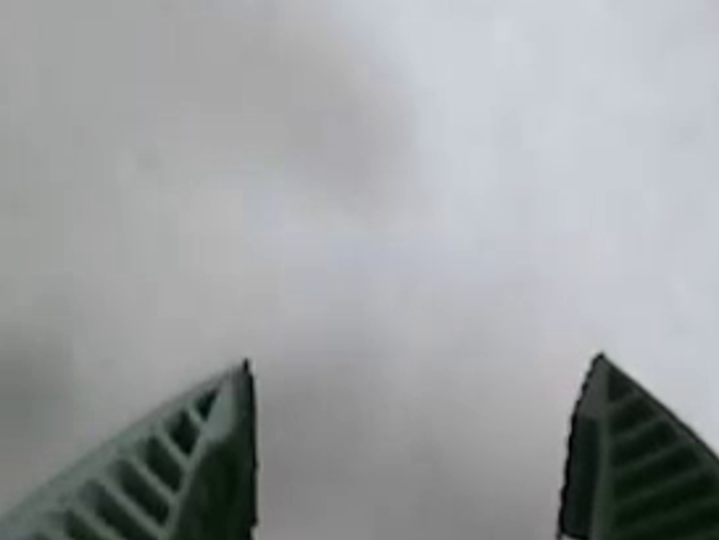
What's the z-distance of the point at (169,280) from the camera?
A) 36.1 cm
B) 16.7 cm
B) 16.7 cm
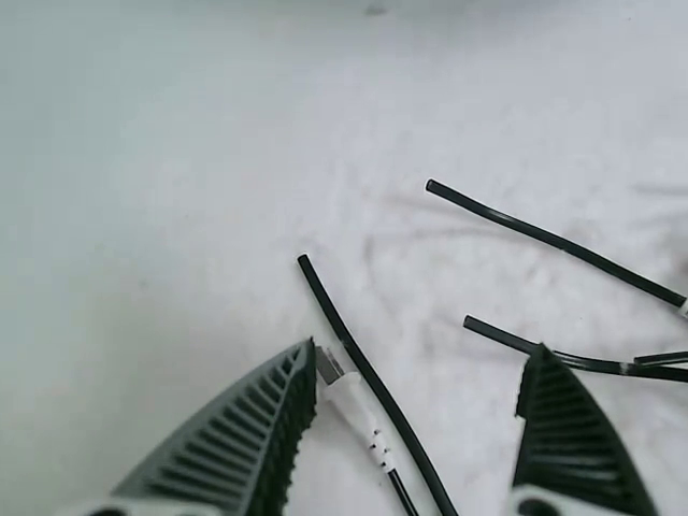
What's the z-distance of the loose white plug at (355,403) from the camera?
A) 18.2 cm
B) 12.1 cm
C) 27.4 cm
A) 18.2 cm
